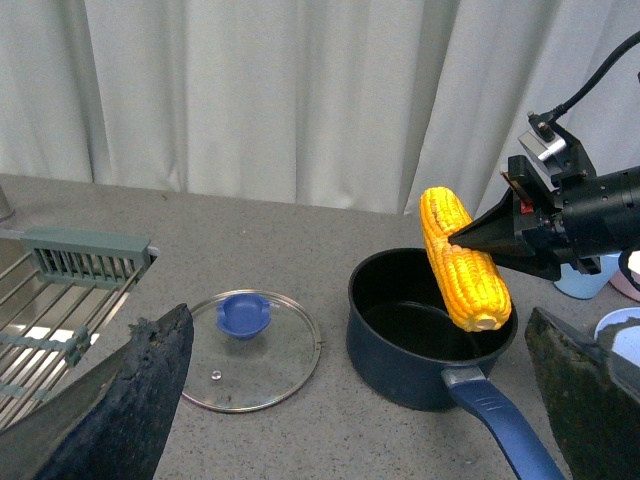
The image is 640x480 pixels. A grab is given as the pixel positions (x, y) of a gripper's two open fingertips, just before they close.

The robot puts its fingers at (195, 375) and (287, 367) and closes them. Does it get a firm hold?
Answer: No

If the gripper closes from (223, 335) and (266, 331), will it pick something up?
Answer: No

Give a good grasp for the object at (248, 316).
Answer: [[209, 337], [280, 330]]

